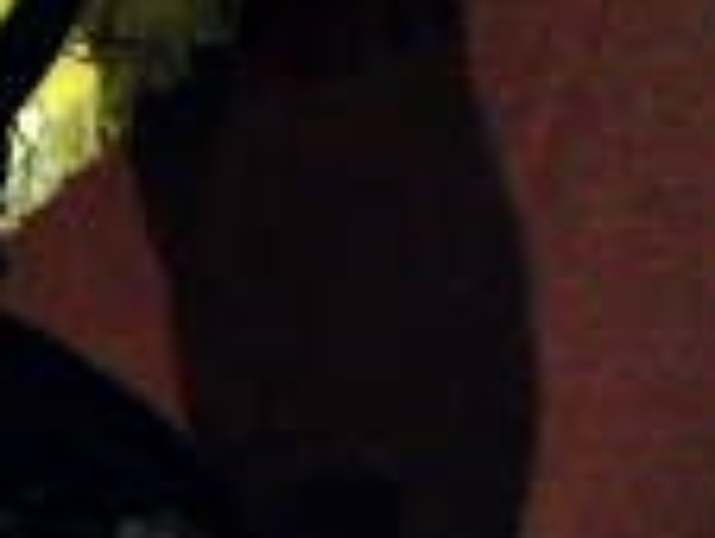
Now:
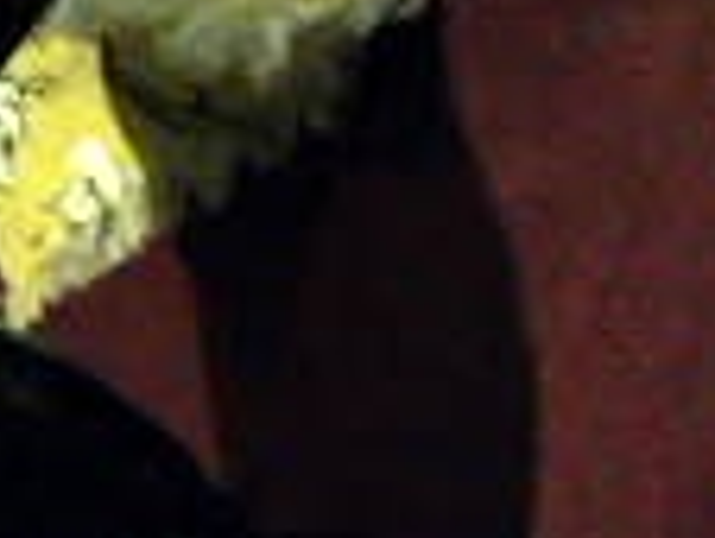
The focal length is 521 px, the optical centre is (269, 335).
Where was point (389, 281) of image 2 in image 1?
[294, 199]
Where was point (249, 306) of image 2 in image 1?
[165, 237]
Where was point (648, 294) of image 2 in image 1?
[582, 200]
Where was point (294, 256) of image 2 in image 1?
[201, 180]
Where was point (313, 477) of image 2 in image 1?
[239, 417]
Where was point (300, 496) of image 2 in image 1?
[229, 438]
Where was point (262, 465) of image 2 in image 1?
[191, 405]
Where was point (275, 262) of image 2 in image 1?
[184, 188]
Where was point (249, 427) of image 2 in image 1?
[175, 365]
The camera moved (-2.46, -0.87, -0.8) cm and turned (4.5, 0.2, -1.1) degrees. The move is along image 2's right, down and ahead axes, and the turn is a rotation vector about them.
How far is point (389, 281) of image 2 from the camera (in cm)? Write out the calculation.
Same point in image 1: (294, 199)
Lens distortion: small
Without the rotation = (294, 199) rotated by (-4.5, -0.2, 1.1) degrees = (294, 242)
Shift in x = 294 - 389 = -95 px
Pixels from centre = 294 - 269 = 25 px
Depth = (focal length · move right - pixels from centre · move ahead) / shift = (521 · (-2.46) - 25 · (-0.8)) / (-95) = (-1281.66 - (-20)) / (-95) = -1261.66 / (-95) = 13.3 cm
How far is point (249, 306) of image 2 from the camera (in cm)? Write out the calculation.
Same point in image 1: (165, 237)
Lens distortion: small
Without the rotation = (165, 237) rotated by (-4.5, -0.2, 1.1) degrees = (166, 277)
Shift in x = 166 - 249 = -83 px
Pixels from centre = 166 - 269 = -103 px
Depth = (focal length · move right - pixels from centre · move ahead) / shift = (521 · (-2.46) - (-103) · (-0.8)) / (-83) = (-1281.66 - 82.4) / (-83) = -1364.06 / (-83) = 16.4 cm
